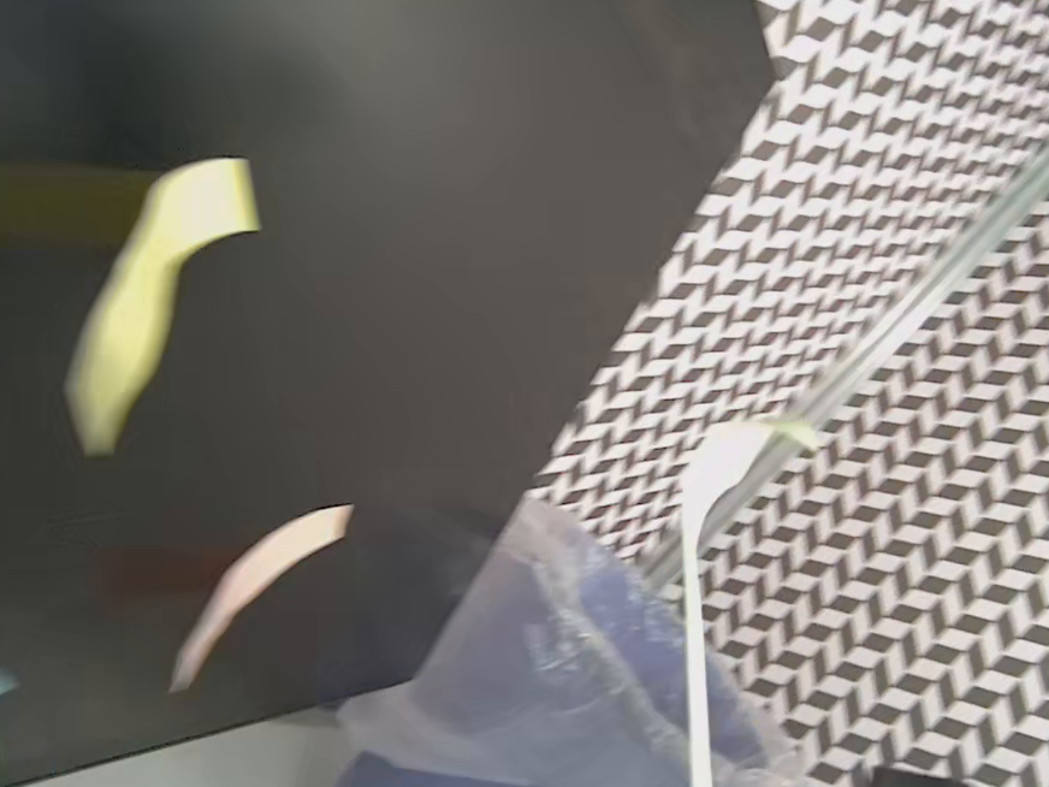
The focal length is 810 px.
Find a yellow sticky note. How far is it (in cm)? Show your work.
Pixel: (196, 202)
Edges: (71, 413), (236, 158)
Apparent size = √((236 - 71)² + (413 - 158)²) = 304 px
Real size ≈ 7.0 cm
Depth = focal length · real size / apparent size = 810 · 7.0 / 304 = 18.7 cm
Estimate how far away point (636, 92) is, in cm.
33.5
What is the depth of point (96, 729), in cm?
26.1
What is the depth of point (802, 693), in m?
0.870
